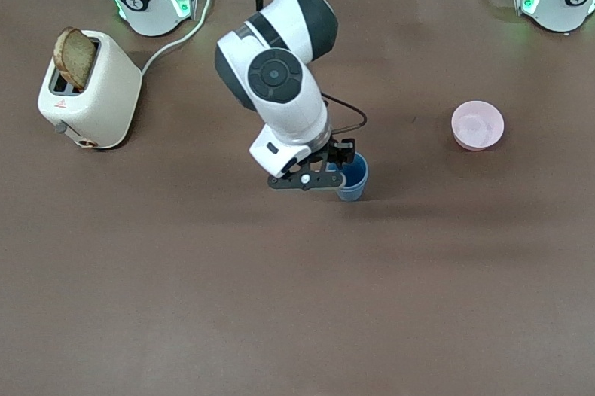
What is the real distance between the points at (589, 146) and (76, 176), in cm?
120.6
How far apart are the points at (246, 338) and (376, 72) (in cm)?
69.4
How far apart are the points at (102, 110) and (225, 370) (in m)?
0.621
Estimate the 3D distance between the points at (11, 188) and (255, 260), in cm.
60.7
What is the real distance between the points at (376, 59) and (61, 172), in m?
0.805
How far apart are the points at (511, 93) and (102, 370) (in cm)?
110.0
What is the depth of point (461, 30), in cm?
129.2
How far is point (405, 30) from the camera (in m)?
1.287
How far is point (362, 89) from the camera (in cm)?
123.5
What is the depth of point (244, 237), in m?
1.109
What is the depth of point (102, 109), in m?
1.090
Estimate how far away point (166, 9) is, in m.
1.253
